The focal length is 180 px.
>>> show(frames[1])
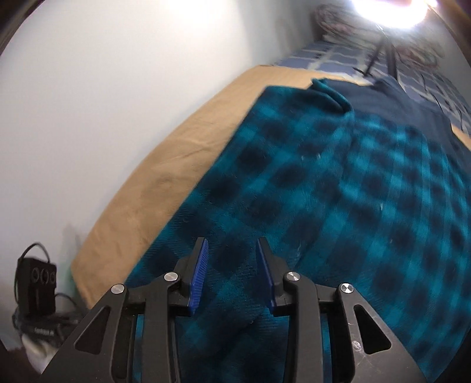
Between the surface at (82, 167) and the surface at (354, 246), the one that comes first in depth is the surface at (354, 246).
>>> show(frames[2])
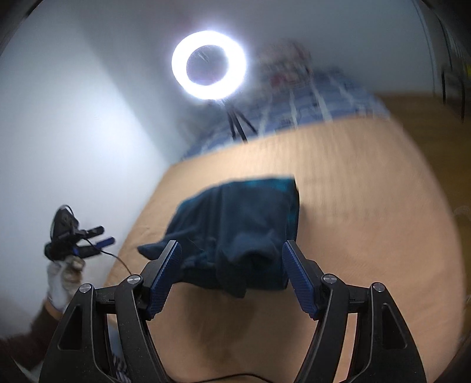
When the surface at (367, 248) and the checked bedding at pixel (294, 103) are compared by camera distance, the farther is the checked bedding at pixel (294, 103).
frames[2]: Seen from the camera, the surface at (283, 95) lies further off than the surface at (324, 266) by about 66.1 centimetres.
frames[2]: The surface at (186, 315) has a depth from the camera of 28.9 centimetres.
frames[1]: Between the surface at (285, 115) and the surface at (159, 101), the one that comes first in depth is the surface at (285, 115).
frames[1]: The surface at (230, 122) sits 31.3 centimetres from the camera.
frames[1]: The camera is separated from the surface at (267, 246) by 10.5 centimetres.
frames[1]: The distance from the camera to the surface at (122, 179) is 34.0 centimetres.
